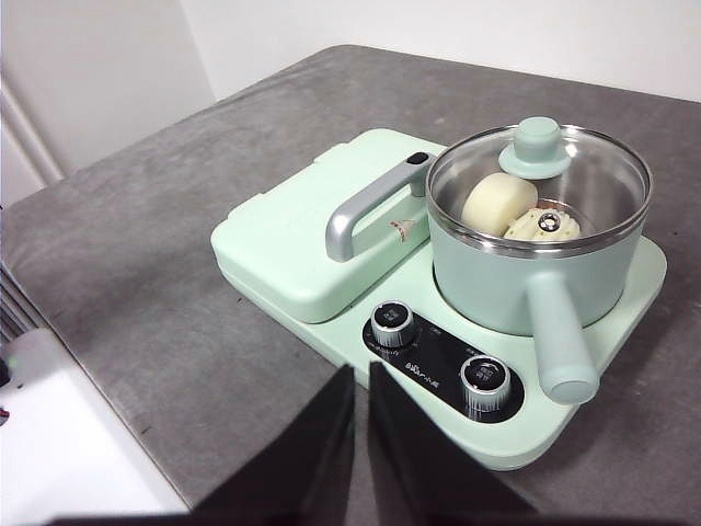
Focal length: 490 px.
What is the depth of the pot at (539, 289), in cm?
35.2
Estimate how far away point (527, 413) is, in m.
0.327
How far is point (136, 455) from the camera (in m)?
0.413
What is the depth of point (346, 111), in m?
0.831
